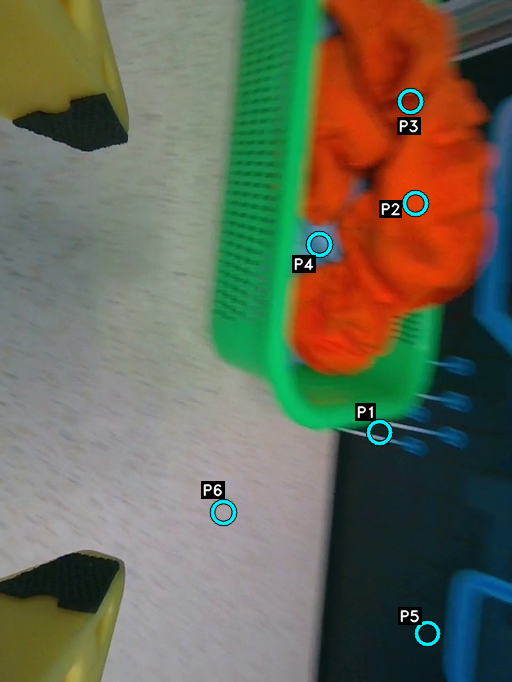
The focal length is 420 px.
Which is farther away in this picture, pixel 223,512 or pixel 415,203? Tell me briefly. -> It's pixel 223,512.
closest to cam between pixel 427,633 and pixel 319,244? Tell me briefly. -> That's pixel 319,244.
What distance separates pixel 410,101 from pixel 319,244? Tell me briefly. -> ~11.4 centimetres
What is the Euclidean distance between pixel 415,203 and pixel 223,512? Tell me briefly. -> Best guess: 28.7 centimetres.
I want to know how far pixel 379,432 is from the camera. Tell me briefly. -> Roughly 47.6 centimetres.
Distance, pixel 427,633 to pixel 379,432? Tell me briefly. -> That's roughly 21.4 centimetres.
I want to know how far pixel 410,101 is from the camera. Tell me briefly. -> It's roughly 28.3 centimetres from the lens.
